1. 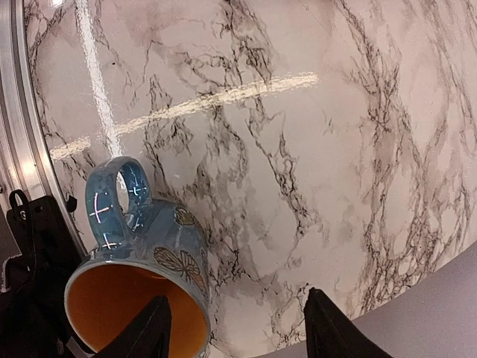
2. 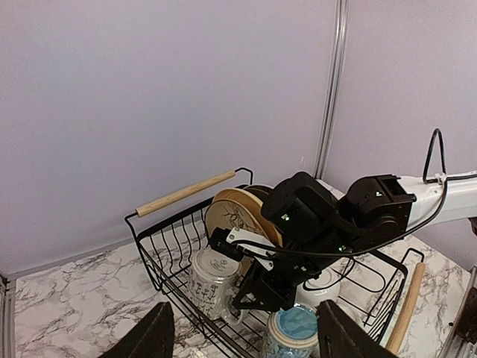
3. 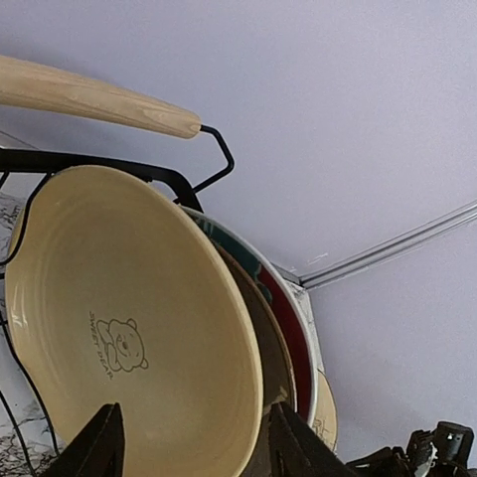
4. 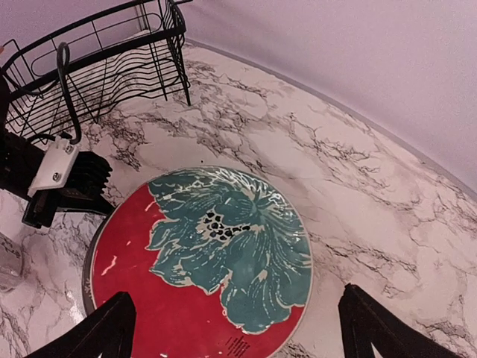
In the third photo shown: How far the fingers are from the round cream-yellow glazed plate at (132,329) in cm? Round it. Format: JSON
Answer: {"answer_cm": 9}
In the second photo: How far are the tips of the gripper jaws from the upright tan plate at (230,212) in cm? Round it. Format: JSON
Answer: {"answer_cm": 41}
